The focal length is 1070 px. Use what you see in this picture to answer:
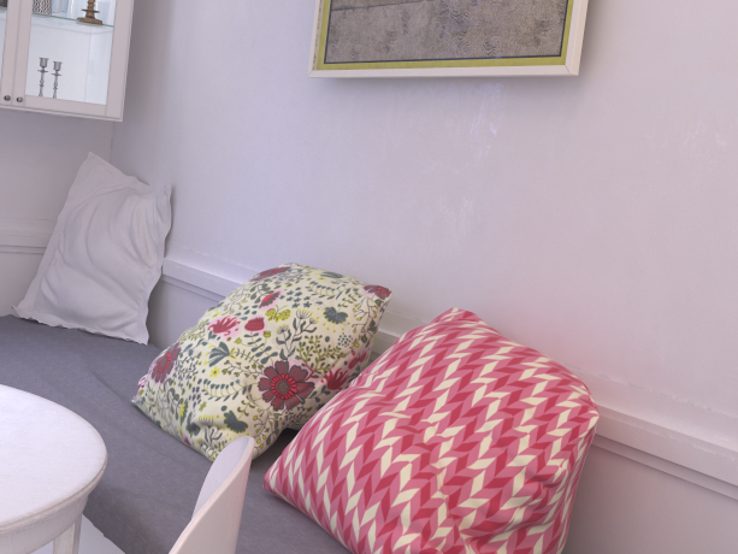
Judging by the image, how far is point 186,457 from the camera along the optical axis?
94.0 inches

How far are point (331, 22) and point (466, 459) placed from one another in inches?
54.2

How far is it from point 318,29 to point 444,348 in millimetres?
1152

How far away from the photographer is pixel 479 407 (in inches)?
76.0

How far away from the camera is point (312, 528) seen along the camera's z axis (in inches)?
80.2

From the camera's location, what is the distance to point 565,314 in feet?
7.18

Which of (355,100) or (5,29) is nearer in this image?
(355,100)

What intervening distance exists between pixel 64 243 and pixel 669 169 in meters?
2.53

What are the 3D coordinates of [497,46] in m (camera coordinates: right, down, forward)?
(0.27, -0.49, 2.28)

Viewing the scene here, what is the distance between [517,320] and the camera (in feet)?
7.54

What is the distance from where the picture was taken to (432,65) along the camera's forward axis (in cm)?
245

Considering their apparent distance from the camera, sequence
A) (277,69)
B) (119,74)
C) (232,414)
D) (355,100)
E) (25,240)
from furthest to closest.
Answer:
1. (25,240)
2. (119,74)
3. (277,69)
4. (355,100)
5. (232,414)

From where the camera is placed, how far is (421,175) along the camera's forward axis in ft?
8.45

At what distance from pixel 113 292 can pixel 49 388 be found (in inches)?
36.6

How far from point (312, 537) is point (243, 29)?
186 cm

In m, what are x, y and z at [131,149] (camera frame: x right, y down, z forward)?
(-0.91, -0.49, 4.02)

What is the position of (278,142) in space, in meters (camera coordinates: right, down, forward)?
(-0.27, -0.40, 3.13)

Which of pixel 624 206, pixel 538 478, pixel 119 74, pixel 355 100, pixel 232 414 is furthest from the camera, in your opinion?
pixel 119 74

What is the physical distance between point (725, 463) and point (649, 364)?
236 mm

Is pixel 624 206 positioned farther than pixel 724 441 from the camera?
Yes

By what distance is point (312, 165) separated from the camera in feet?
9.76

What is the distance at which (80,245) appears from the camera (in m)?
3.80

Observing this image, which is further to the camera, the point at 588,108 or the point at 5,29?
the point at 5,29
